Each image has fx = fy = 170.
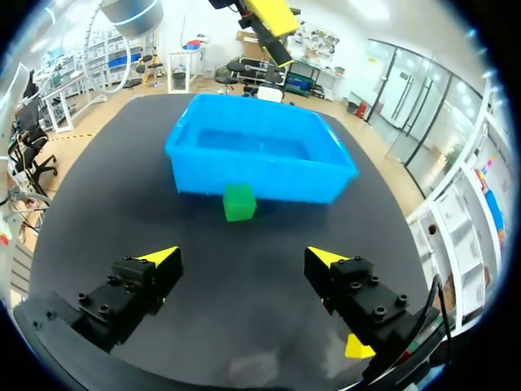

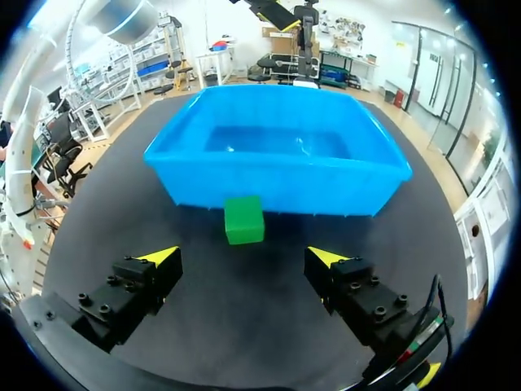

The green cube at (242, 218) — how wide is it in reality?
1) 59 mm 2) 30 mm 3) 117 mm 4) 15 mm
2)
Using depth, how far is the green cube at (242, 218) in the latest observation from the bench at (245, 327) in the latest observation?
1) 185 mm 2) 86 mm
2)
